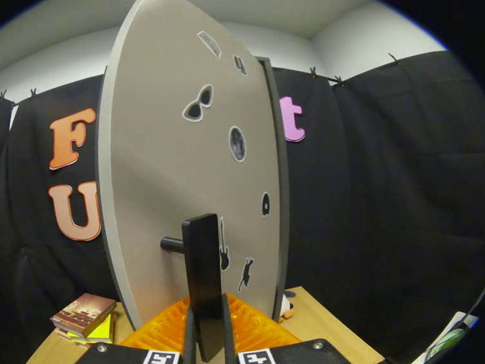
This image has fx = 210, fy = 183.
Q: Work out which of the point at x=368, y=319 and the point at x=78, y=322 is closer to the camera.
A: the point at x=78, y=322
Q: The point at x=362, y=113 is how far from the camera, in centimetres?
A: 112.4 centimeters
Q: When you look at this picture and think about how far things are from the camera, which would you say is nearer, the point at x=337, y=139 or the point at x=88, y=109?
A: the point at x=88, y=109
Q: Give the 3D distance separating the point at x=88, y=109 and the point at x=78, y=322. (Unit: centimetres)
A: 108.8 centimeters
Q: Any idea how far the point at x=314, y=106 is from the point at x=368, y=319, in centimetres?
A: 154.3 centimeters
